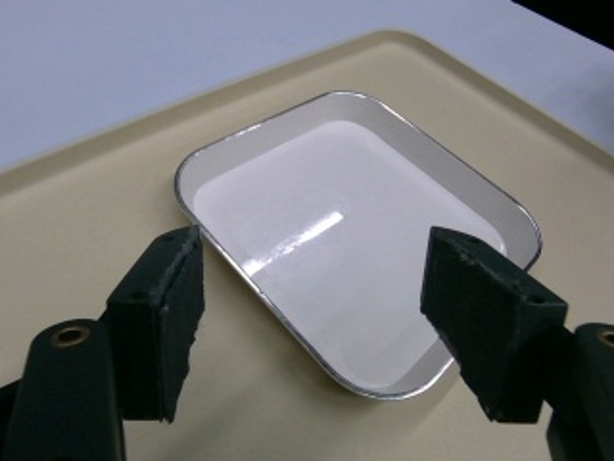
1. The dish at pixel 352,239 closer than the tray at pixel 16,250? Answer yes or no.
No
2. What's the range from the camera to the spot at pixel 200,114, in cm?
Approximately 25.6 centimeters
3. Checking: how far is the spot at pixel 394,410 from my camera right now, in cm?
Approximately 17.6 centimeters
4. Depth reading at the spot at pixel 135,275, in cm?
Approximately 7.5 centimeters
5. For this image, determine the depth of the spot at pixel 119,287. (in cm)
Approximately 7.1 centimeters
6. Tell me how far into the scene the spot at pixel 25,223 sits, measured from the camera. (in cm)
Approximately 18.9 centimeters
